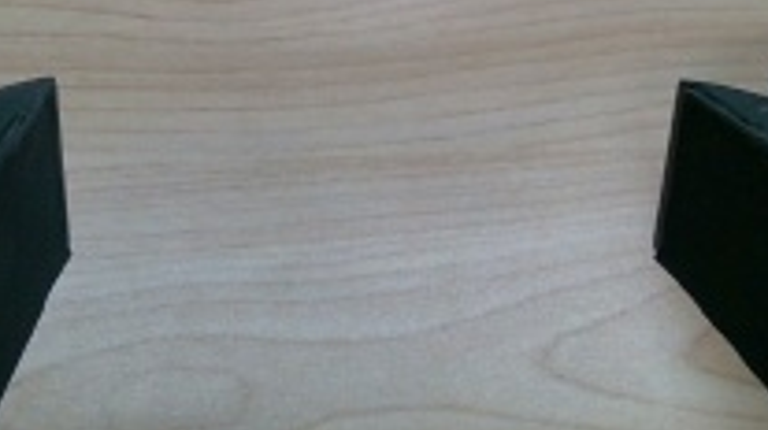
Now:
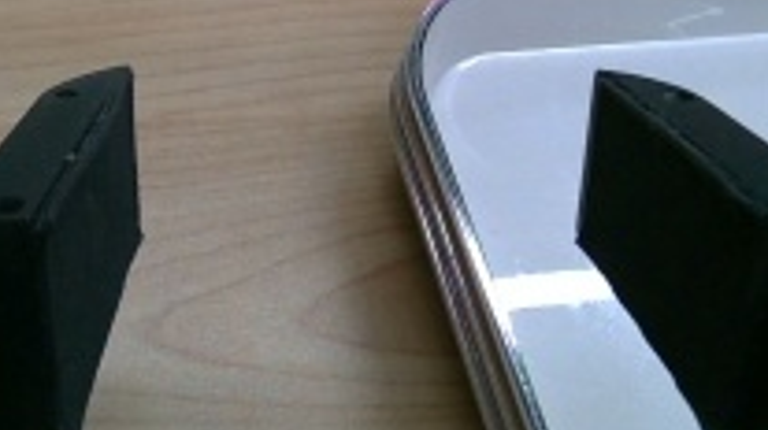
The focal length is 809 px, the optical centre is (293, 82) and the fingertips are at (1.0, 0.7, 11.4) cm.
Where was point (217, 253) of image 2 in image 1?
[594, 286]
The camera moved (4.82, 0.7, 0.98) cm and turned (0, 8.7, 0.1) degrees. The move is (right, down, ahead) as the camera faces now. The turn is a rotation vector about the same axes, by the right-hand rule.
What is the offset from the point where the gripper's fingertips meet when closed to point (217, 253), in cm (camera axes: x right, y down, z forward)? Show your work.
Same point in image 1: (594, 286)
Lens distortion: small
With the camera's turn undone = (594, 286) rotated by (0, -8.7, -0.1) degrees = (461, 277)
Disparity in x = 461 - 217 = 244 px
Pixels from centre = 461 - 293 = 168 px
Depth = (focal length * move right - pixels from centre * move ahead) / disparity = (809 * 4.82 - 168 * 0.98) / 244 = (3899.38 - 164.64) / 244 = 3734.74 / 244 = 15.3 cm
Right of the camera = (x - centre x) * depth / focal length = (217 - 293) * 15.3 / 809 = -1.4 cm
Down from the camera = (y - centre y) * depth / focal length = (253 - 82) * 15.3 / 809 = 3.2 cm
Offset = (right, down, depth) - fingertips = (-1.4, 3.2, 15.3) - (1.0, 0.7, 11.4) = (-2.4, 2.5, 3.9) cm
Would the fingertips close on that exact spot? no
